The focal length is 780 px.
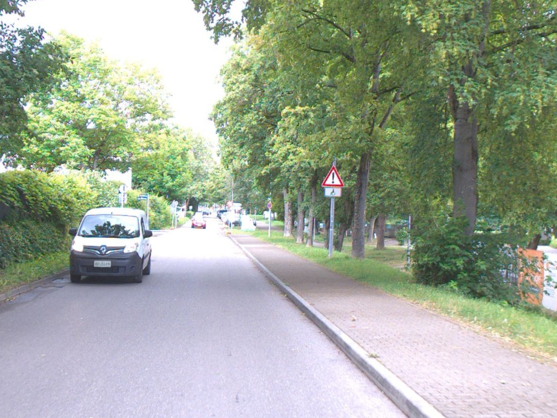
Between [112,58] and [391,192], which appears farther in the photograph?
[112,58]

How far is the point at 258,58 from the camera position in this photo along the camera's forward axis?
140 feet

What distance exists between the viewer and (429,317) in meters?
11.7

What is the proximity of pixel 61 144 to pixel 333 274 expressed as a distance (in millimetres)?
35774

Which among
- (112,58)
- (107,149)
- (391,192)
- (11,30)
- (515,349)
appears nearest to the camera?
(515,349)

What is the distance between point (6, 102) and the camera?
12830 mm

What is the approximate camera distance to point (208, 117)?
44.2m

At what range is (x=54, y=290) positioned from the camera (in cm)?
1654

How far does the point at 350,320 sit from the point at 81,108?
45.4 metres

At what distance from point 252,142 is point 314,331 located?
32.5 m

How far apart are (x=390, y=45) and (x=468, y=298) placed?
779 cm

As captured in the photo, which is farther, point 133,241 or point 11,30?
point 133,241

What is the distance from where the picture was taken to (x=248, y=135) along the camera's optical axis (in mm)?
41991

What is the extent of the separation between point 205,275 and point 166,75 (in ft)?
123

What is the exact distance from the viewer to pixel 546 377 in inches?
286

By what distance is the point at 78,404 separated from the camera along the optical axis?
6645 millimetres

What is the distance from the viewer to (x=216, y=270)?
23.9 metres

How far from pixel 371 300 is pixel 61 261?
35.5 feet

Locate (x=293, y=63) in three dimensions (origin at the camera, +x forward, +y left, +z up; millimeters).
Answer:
(29023, -549, 5154)

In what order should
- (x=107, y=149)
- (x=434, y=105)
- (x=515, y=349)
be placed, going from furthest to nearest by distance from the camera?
(x=107, y=149)
(x=434, y=105)
(x=515, y=349)

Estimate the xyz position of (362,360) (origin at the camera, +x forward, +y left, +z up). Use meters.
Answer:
(8.55, -0.92, -1.58)

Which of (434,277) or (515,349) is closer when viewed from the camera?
(515,349)

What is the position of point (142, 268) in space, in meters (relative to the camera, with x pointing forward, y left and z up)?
(18.93, 3.34, -1.41)
